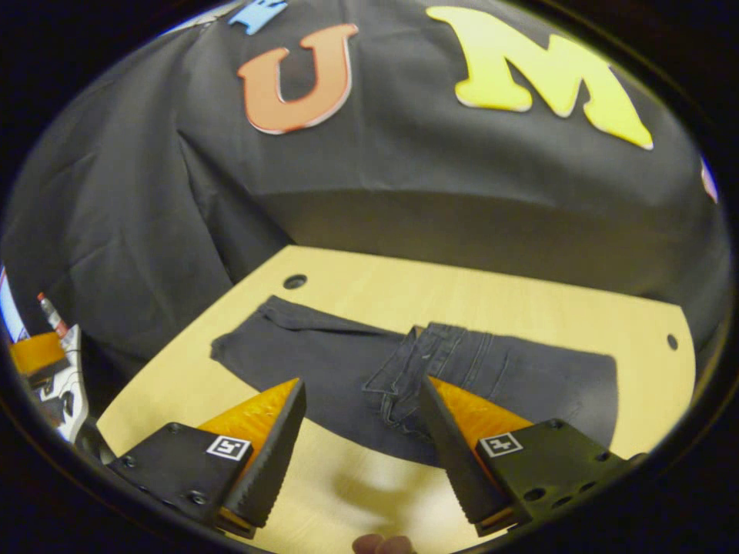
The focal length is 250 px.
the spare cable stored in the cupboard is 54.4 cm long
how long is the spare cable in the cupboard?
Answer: 54.4 cm
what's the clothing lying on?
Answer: a light wooden table
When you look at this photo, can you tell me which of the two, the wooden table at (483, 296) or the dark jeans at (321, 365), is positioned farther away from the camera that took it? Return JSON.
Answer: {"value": "wooden table"}
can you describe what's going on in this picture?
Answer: a pair of dark jeans is laid out on a light wooden table, with two black and orange gripper jaws in front of it. behind the table is a dark fabric backdrop with big colourful letters on it, including an orange u and a yellow m.
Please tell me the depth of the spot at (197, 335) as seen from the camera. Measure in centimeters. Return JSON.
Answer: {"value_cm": 40.3}
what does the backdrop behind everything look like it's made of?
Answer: dark fabric
